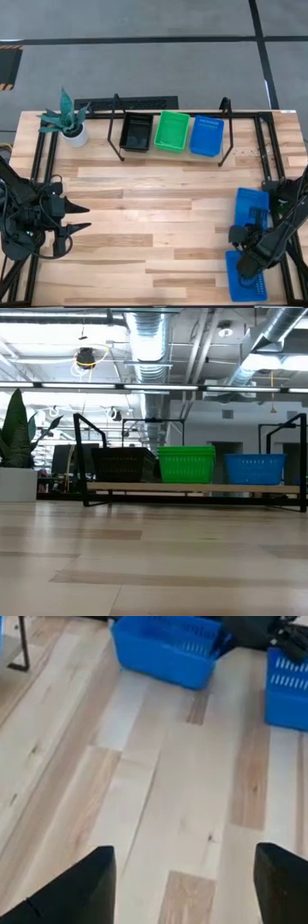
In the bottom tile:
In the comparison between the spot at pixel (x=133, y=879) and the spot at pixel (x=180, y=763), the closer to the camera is the spot at pixel (x=133, y=879).
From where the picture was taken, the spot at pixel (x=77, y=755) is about 523 millimetres away.
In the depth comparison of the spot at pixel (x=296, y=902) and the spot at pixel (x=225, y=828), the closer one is the spot at pixel (x=296, y=902).
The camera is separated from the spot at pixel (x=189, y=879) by 424 millimetres.
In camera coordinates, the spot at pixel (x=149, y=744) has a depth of 550 millimetres.
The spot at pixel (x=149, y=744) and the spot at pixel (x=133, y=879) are 191 millimetres apart.
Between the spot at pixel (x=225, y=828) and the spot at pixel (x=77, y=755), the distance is 196 millimetres.
